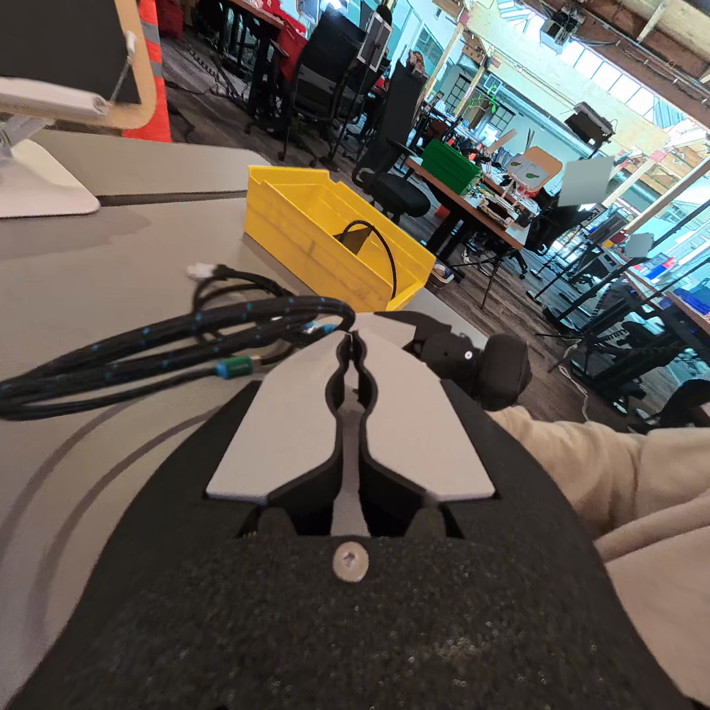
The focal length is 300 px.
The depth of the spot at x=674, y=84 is four hundred fifty-one centimetres.
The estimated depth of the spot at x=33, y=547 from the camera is eighteen centimetres.
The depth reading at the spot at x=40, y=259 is thirty centimetres.
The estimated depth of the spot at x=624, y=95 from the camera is four hundred eighty-two centimetres.
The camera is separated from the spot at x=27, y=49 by twenty-five centimetres.
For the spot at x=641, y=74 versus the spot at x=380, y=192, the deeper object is the spot at x=641, y=74.
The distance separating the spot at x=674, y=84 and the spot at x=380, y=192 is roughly six hundred seven centimetres.
